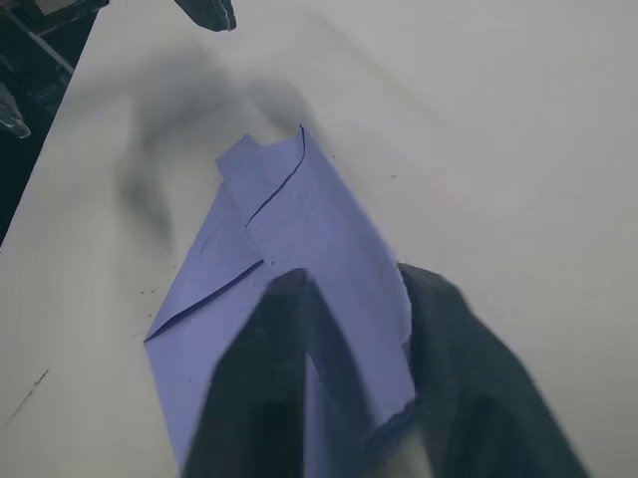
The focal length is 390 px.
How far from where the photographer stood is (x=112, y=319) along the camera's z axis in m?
0.137

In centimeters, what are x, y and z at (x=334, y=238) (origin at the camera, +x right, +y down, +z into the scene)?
(0.4, 0.1, 11.3)

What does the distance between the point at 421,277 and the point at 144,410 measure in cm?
8.9

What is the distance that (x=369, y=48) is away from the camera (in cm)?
20.4

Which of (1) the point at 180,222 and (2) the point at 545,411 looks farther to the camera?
(1) the point at 180,222

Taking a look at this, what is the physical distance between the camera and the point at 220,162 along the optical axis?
0.173 metres

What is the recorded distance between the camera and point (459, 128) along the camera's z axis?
14.5cm

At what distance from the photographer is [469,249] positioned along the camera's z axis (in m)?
0.110

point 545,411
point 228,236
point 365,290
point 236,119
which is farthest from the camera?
point 236,119

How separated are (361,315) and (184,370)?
5.7cm

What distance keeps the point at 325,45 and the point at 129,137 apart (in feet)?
0.395

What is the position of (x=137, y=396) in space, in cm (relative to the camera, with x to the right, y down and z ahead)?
(-5.4, 4.8, 11.5)

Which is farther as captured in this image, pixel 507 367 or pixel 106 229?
pixel 106 229

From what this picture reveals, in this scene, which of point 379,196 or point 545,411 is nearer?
point 545,411

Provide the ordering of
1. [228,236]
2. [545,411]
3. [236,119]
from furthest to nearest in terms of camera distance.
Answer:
[236,119] > [228,236] > [545,411]

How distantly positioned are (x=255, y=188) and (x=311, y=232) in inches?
1.49

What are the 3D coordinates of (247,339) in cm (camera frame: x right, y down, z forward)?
(-1.2, 1.8, 6.8)

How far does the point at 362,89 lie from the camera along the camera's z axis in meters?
0.182

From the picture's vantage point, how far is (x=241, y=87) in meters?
0.214

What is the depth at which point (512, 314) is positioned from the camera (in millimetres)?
97

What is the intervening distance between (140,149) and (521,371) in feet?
0.656

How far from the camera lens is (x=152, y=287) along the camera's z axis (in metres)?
0.141
